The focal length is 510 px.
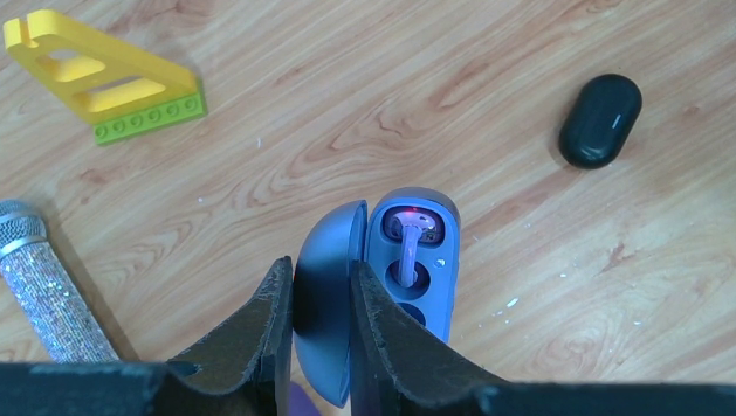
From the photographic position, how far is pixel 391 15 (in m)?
0.391

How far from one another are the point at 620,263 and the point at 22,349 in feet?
1.508

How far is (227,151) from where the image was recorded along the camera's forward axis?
0.392 m

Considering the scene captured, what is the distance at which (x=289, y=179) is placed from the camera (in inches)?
15.09

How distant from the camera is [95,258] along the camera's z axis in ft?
1.289

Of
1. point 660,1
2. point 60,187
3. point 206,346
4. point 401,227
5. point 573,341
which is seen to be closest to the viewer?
point 206,346

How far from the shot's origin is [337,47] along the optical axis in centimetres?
39.2

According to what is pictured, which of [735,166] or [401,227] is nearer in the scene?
[401,227]

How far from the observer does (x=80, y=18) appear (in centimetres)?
42.3

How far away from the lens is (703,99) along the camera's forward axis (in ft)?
1.173

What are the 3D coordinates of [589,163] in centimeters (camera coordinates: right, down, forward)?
(14.4, -3.0, 34.3)

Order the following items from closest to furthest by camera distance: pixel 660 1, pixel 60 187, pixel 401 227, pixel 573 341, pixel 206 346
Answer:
1. pixel 206 346
2. pixel 401 227
3. pixel 573 341
4. pixel 660 1
5. pixel 60 187

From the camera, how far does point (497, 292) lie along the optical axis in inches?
14.02

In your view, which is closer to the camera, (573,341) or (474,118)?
(573,341)

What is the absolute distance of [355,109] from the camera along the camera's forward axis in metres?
0.384

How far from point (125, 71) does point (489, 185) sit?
0.264 m

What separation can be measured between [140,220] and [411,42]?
0.253 m

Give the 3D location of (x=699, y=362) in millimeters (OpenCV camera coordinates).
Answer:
(211, 99, 337)

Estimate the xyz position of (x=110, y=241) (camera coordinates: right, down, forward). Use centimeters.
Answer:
(-20.9, 2.7, 39.3)

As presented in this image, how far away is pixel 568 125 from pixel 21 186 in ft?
1.427

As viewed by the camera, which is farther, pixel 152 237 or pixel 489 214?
pixel 152 237

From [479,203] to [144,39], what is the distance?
0.999 feet

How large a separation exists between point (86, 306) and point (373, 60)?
0.291 metres
